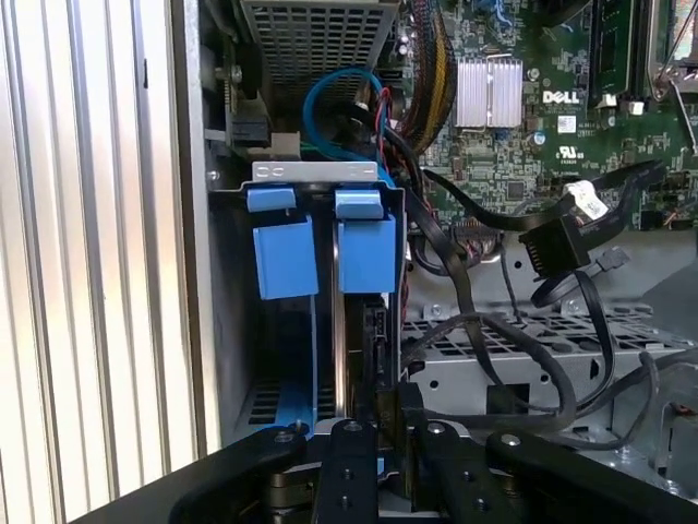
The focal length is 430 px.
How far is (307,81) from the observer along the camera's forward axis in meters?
0.22

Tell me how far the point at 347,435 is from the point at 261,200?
8.2 centimetres

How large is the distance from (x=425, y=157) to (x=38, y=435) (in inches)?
13.57

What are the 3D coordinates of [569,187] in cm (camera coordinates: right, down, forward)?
(10.0, -3.6, 19.4)

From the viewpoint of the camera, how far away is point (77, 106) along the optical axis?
29.1cm

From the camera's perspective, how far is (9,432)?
0.31 metres

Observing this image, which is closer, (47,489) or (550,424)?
(550,424)

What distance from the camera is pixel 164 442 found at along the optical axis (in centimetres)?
32.5

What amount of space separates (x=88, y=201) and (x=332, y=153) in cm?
19.5

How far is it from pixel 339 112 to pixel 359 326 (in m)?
0.12

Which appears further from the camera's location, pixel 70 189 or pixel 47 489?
pixel 47 489

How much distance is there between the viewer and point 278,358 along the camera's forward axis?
0.944 ft

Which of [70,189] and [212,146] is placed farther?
[70,189]

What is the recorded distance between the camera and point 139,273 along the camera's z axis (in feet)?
1.01

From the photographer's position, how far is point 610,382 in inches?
8.92

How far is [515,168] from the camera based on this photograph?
0.30 m

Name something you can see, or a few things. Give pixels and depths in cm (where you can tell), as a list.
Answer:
- black connector (556,246): 11.4 cm
- blue cable (308,116)
- disk (371,340): 16.6 cm

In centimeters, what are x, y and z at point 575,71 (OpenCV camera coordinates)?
(15.4, -13.4, 29.1)
